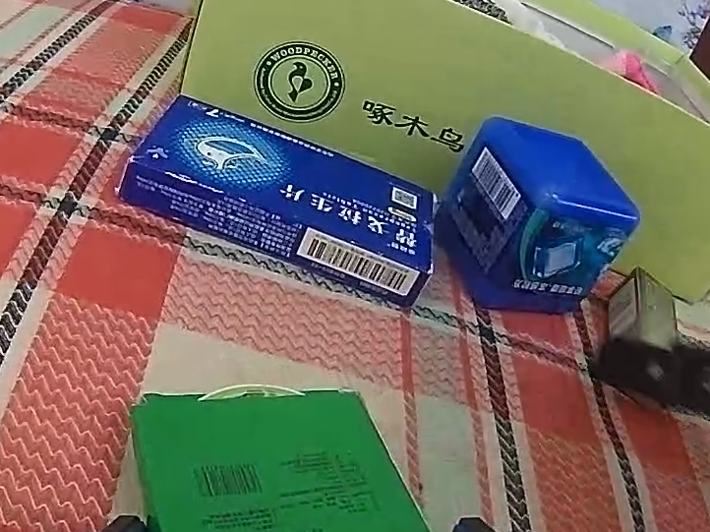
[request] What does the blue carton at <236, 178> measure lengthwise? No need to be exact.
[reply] 4 inches.
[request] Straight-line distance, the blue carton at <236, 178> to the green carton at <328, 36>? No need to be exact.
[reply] 3 inches.
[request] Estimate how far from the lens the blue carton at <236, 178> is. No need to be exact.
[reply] 10 inches.
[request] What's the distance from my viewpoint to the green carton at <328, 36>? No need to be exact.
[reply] 10 inches.
